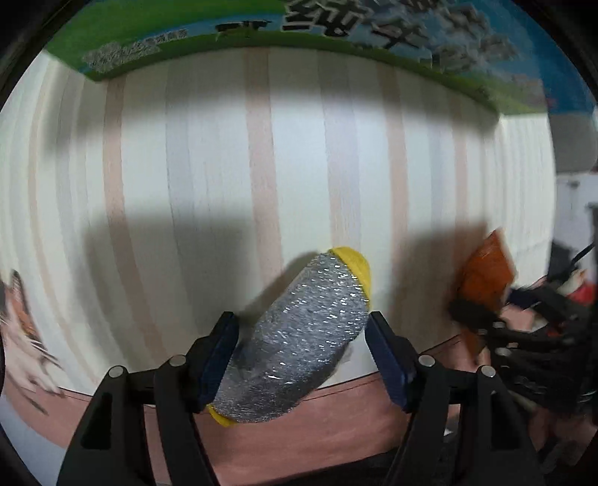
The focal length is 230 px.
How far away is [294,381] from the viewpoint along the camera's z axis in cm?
8.9

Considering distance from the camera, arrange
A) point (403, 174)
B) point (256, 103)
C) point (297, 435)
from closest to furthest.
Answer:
point (256, 103)
point (403, 174)
point (297, 435)

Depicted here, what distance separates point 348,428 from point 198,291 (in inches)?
6.15

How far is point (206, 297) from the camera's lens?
0.097 meters

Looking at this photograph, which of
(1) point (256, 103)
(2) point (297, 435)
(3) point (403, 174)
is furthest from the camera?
(2) point (297, 435)

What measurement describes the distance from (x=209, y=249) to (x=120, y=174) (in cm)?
5.4

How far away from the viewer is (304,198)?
9.8cm

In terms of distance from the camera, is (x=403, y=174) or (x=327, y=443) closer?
(x=403, y=174)

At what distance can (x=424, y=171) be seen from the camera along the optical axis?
0.111 metres

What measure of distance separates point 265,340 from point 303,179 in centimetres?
7.0

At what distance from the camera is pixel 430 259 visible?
12.8 cm

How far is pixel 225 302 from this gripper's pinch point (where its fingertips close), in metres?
0.047

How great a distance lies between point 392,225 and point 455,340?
0.141 m

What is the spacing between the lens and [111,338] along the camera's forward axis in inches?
3.39

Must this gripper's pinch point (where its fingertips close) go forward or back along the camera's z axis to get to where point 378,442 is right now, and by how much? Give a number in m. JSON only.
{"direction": "forward", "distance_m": 0.034}

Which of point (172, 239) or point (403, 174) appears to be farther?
point (403, 174)

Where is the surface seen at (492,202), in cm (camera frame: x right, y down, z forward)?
(15.5, -4.0, 13.5)

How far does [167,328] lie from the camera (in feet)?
0.312

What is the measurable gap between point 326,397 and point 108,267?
145mm

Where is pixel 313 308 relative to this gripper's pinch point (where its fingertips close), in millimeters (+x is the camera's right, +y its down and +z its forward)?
(5, -12, -39)

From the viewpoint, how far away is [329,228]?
10.5 centimetres

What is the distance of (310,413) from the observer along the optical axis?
0.126 metres

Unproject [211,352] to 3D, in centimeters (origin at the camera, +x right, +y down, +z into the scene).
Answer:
(-3.3, 3.7, 7.5)

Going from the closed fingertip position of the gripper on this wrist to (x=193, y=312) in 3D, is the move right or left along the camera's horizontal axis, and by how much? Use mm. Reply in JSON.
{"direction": "left", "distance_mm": 50}

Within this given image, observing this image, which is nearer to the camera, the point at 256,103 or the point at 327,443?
the point at 256,103

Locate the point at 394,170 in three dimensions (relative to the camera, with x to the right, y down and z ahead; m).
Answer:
(0.048, -0.042, 0.106)

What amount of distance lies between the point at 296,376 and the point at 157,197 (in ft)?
0.313
